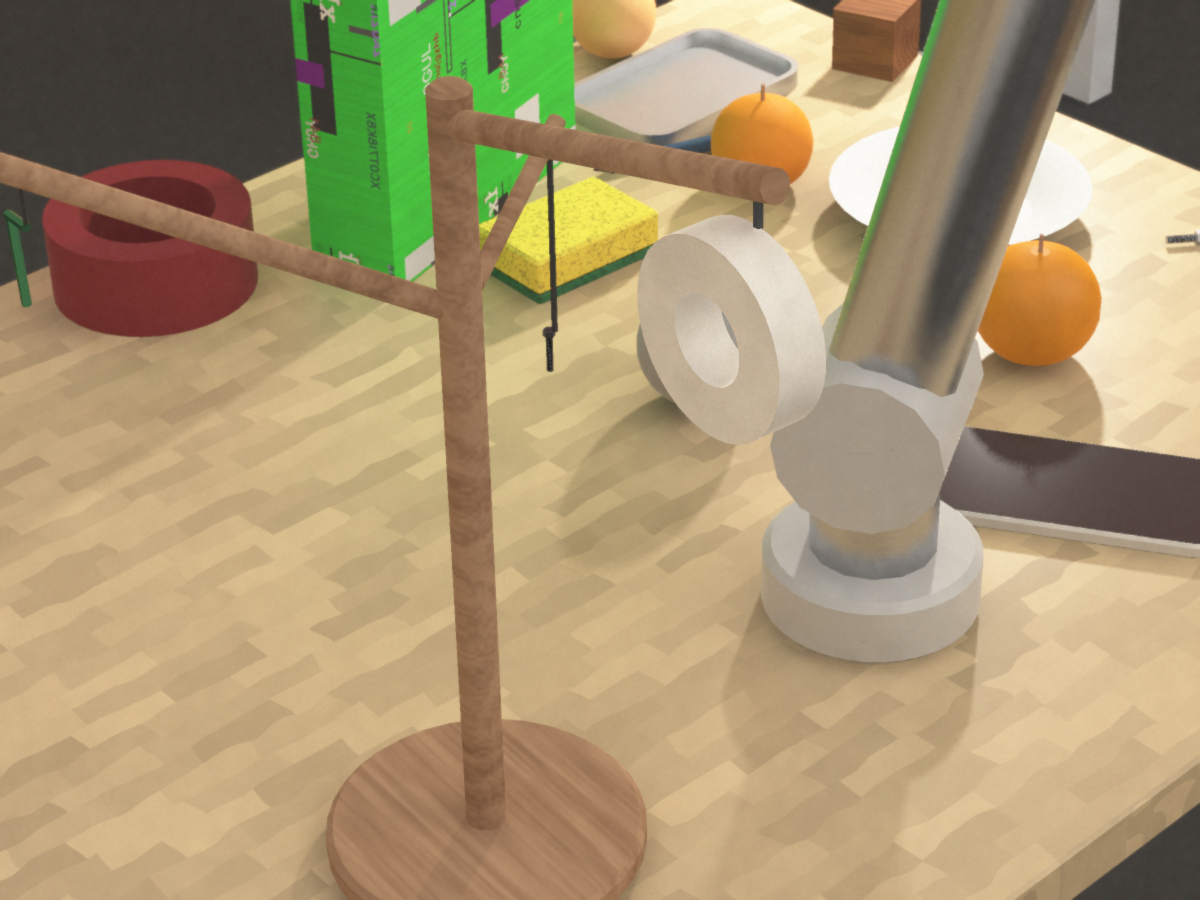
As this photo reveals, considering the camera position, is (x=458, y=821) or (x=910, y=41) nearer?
(x=458, y=821)

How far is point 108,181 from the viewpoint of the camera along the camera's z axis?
1604 mm

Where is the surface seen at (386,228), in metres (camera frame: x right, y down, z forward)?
(-0.118, -0.122, 1.566)

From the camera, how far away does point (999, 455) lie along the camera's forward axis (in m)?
1.43

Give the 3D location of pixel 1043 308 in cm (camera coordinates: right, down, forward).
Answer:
(23.0, -7.4, 147.6)

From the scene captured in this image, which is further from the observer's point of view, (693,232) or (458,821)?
(458,821)

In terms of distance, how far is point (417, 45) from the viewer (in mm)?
1534

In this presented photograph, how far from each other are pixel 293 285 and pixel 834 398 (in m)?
0.46

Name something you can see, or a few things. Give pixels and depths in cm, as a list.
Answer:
- bolt (549, 336): 115.5 cm

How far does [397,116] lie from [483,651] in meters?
0.48

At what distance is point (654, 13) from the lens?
1812 millimetres

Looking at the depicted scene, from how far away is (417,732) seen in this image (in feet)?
4.10

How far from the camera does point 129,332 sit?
155.5cm

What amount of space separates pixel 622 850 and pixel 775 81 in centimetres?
71.7

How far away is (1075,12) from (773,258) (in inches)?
12.42

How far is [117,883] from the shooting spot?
1193 millimetres

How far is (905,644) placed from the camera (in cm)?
129.8
